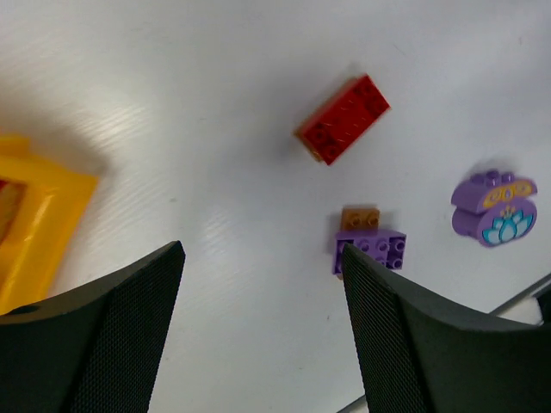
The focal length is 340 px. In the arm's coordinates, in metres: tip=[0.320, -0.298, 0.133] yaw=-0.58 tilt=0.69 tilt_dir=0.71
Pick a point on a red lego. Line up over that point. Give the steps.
Red lego: pixel (339, 122)
Where the gripper would land: (233, 196)
Error right in the image ≈ 0.073 m
Error up in the image ≈ 0.058 m
Image right, in the arm's axes = (cos(yaw), sin(yaw)) = (cos(-0.58), sin(-0.58)) = (0.836, -0.548)
Image up, in the arm's axes = (-sin(yaw), cos(yaw)) = (0.548, 0.836)
Move = error right · image right + error up · image up = 0.073 · (0.836, -0.548) + 0.058 · (0.548, 0.836) = (0.093, 0.008) m
Target = tip + move = (0.320, -0.298) + (0.093, 0.008) = (0.413, -0.290) m
Distance to move = √(0.093² + 0.008²) = 0.093 m
Lined up to begin with (within 0.02 m)? 0.093 ≥ 0.02, so no
